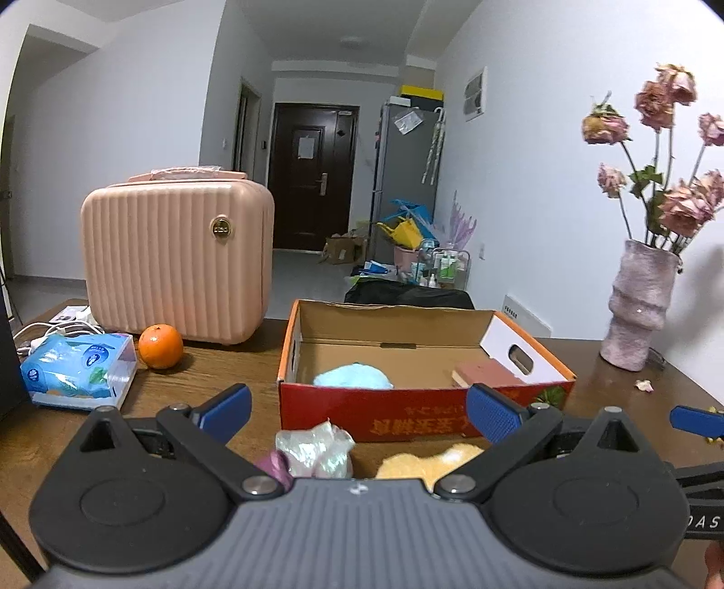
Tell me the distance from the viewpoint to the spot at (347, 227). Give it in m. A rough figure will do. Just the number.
4.65

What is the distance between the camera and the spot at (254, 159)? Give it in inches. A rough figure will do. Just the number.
142

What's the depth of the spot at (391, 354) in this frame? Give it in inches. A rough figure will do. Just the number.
20

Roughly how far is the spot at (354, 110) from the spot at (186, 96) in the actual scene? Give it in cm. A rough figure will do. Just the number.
260

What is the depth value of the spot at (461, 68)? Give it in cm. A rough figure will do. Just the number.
210

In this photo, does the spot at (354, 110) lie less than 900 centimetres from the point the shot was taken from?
yes

